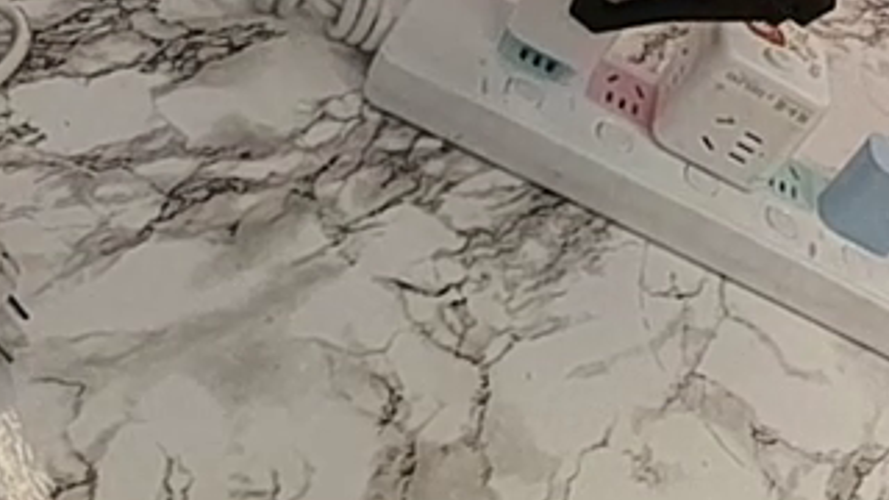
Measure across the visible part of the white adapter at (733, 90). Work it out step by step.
True size ≈ 6.3 cm
Endpoints: (675, 62), (812, 130)
Apparent size = √((812 − 675)² + (130 − 62)²) = 153 px
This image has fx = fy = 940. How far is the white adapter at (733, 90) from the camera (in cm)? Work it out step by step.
Depth = focal length × true size ÷ apparent size = 940 × 6.3 ÷ 153 = 38.7 cm
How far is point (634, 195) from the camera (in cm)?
38.1
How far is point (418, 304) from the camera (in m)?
0.332
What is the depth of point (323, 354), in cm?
30.5
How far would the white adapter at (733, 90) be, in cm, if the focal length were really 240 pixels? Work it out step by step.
Depth = focal length × true size ÷ apparent size = 240 × 6.3 ÷ 153 = 9.9 cm
